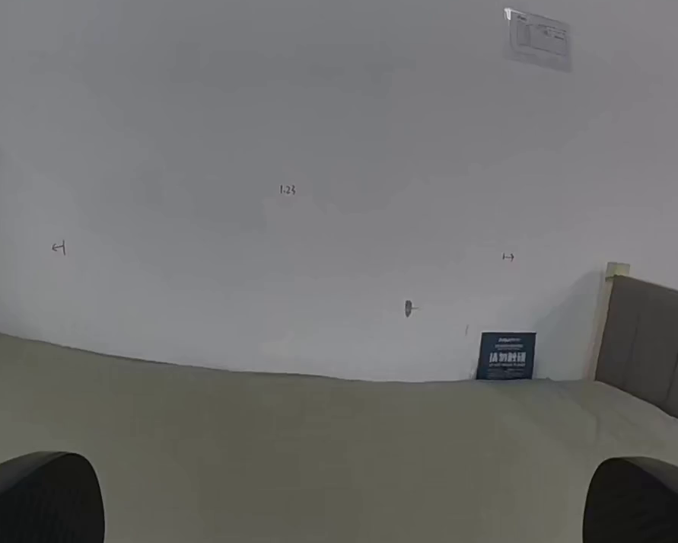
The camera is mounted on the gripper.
Query: Let me know the depth of the point at column 387, row 310. Give it in centimeters.
Result: 114.2
Query: Using depth, how far is the point at column 502, row 378 from the point at column 335, row 522? Give it in centimeters.
Result: 80.0
Query: How far apart, point to point, are the point at column 348, row 195 and the point at column 387, row 310? Give it in centimeters.
Result: 31.9
